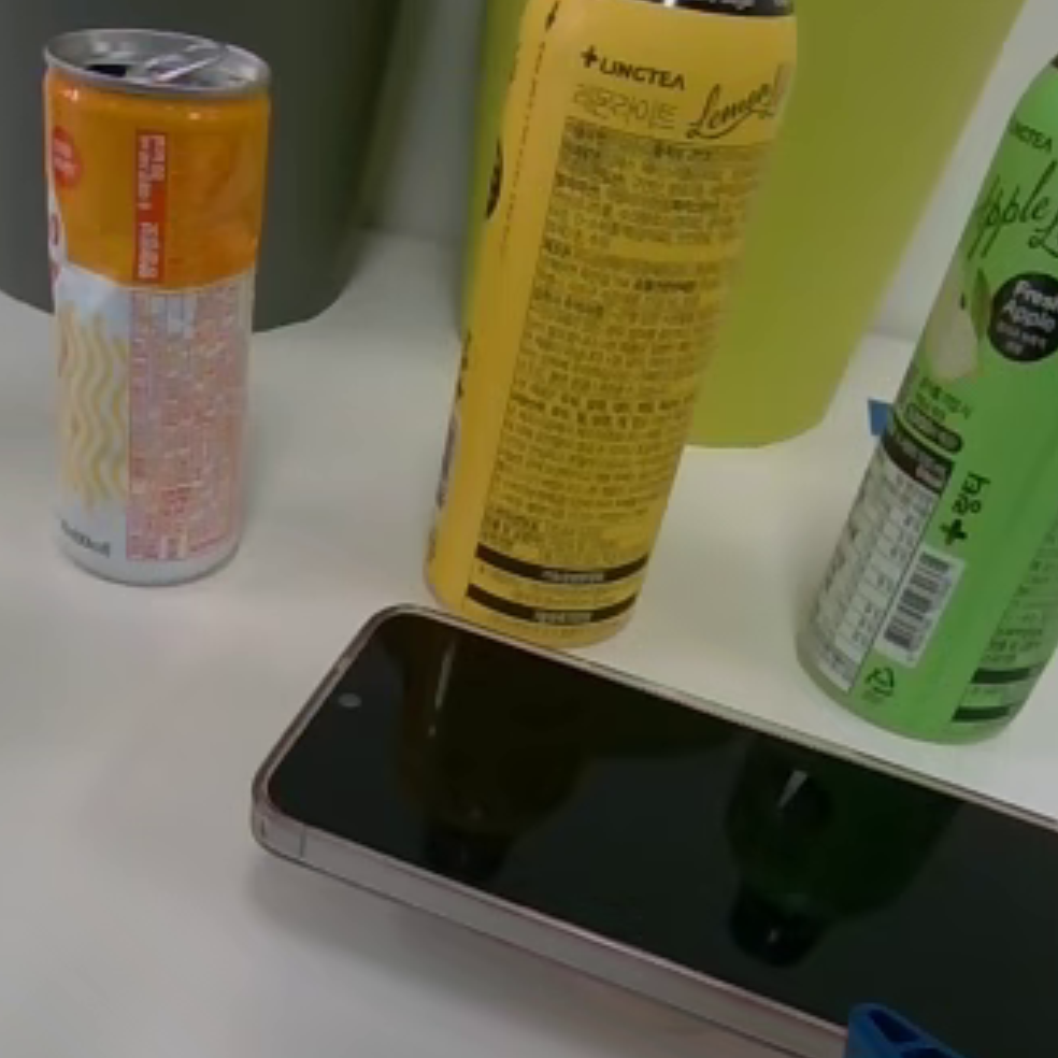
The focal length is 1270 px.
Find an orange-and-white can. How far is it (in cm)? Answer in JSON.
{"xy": [153, 301], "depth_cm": 30.2}
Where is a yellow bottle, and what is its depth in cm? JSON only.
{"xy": [608, 220], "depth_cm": 28.1}
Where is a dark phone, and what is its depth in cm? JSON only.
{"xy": [688, 859], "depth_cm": 24.2}
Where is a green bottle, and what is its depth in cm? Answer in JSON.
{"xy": [988, 433], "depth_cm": 29.4}
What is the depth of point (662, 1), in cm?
25.9
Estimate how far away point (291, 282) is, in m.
0.504
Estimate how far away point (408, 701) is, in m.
0.268
